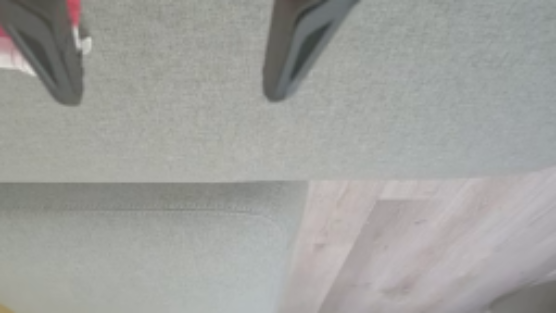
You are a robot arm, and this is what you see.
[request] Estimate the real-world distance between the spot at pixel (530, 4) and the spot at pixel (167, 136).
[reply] 217mm.
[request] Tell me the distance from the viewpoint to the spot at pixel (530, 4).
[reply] 245mm.
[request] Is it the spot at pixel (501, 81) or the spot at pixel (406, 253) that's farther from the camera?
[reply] The spot at pixel (406, 253).
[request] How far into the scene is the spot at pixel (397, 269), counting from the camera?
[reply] 1740mm.
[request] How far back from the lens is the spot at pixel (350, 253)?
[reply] 1599mm.
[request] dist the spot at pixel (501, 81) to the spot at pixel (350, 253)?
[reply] 1355mm.
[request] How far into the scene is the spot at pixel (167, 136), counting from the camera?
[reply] 310mm.
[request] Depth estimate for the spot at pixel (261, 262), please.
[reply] 628mm.
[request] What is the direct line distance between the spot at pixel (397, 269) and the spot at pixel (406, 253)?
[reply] 153mm.
